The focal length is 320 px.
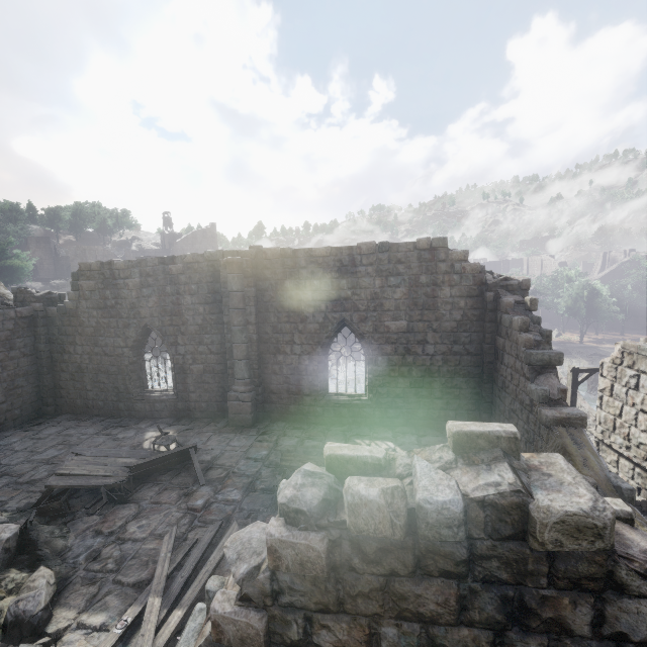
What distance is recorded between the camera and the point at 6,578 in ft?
19.9

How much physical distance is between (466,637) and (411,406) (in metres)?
9.80

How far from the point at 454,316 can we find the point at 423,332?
3.96 ft

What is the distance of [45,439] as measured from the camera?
12539 millimetres

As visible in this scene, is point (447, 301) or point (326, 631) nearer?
point (326, 631)

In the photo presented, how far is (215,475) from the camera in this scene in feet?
31.6

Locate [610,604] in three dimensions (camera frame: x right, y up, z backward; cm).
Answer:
(218, -214, -246)

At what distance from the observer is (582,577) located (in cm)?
246

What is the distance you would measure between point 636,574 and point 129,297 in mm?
15528

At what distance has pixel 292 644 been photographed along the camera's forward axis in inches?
116

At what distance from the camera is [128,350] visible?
13953mm

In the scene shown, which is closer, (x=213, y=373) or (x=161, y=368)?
(x=213, y=373)

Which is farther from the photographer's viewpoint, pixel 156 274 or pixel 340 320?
pixel 156 274

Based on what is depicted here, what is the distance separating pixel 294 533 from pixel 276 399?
10.6m

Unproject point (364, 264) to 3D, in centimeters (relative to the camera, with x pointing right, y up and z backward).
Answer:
(149, 216, -1179)

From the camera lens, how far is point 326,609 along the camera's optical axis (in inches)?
112

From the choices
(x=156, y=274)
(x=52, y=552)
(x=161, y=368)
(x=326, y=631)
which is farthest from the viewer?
(x=161, y=368)

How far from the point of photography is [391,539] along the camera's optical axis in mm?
2652

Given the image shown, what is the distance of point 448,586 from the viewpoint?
8.66 feet

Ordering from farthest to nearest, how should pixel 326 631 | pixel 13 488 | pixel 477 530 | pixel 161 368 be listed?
1. pixel 161 368
2. pixel 13 488
3. pixel 326 631
4. pixel 477 530

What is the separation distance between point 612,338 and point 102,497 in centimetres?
6020

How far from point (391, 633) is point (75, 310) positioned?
16.5 metres

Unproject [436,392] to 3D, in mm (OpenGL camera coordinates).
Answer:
(4181, -2569, -12000)
